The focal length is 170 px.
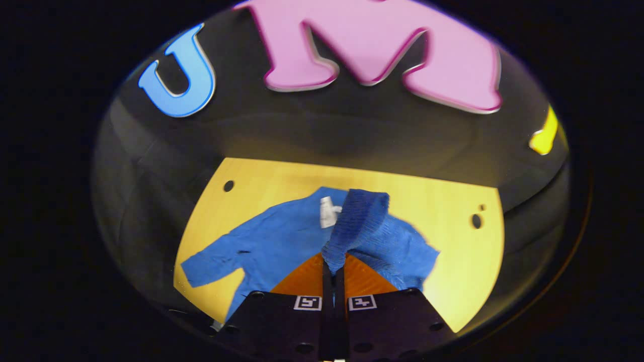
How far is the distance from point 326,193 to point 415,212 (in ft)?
0.776

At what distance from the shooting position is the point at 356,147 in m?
0.364

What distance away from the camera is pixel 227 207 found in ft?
1.472

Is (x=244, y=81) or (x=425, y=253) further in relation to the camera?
(x=425, y=253)

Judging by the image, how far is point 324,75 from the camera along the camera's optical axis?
0.188 m

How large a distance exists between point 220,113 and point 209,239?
0.423 m

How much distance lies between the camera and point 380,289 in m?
0.068

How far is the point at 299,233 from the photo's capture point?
1.167 feet

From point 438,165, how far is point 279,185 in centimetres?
45.2

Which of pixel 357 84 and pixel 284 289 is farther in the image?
pixel 357 84

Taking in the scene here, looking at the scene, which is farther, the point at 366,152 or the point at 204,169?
the point at 204,169

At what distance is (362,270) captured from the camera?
0.309ft

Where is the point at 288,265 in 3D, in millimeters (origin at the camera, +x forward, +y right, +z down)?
(308, -76, 200)

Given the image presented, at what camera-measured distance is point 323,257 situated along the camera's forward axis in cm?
11.2

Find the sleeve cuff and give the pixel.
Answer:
(354,226)

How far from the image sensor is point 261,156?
0.517 meters

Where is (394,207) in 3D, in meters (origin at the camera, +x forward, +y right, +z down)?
(0.369, 0.178, 0.065)

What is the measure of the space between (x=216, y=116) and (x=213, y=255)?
17.49 inches
